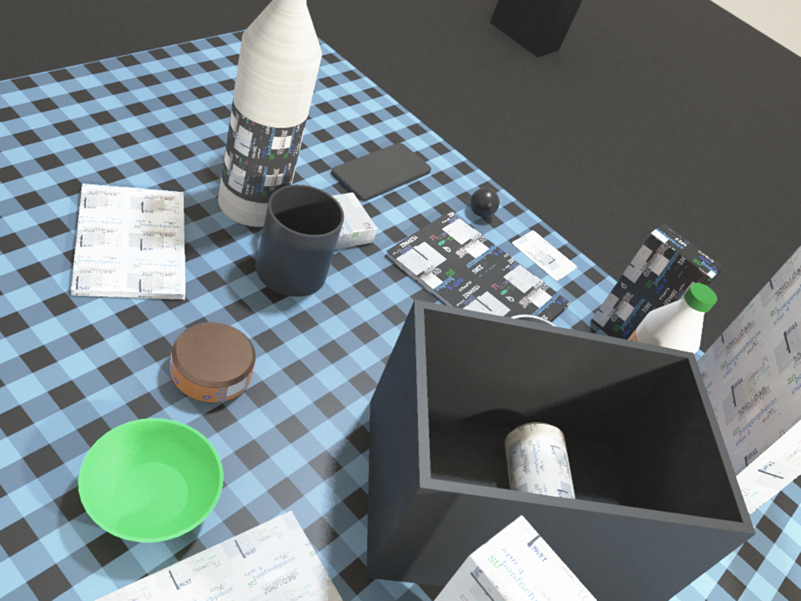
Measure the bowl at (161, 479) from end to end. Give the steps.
Physical size ~ 12.2 cm
Endpoints: (78, 479), (222, 479)
Apparent size = 222 - 78 = 144 px
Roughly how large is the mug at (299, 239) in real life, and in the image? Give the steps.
Physical size ~ 13.2 cm
Endpoints: (288, 295), (311, 186)
Apparent size = sqrt((311 - 288)**2 + (295 - 186)**2) = 111 px
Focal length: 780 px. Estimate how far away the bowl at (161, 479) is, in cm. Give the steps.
Distance from the camera = focal length * physical size / apparent size = 780 * 12.2 / 144 = 66.1 cm
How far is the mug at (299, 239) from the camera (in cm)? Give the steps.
Distance from the camera = focal length * physical size / apparent size = 780 * 13.2 / 111 = 92.8 cm
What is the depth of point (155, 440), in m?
0.738
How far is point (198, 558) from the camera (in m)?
0.693
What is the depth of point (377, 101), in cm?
127.0
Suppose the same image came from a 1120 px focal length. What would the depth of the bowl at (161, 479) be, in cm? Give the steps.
Distance from the camera = focal length * physical size / apparent size = 1120 * 12.2 / 144 = 94.9 cm
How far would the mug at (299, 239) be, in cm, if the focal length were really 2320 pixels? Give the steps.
Distance from the camera = focal length * physical size / apparent size = 2320 * 13.2 / 111 = 275.9 cm
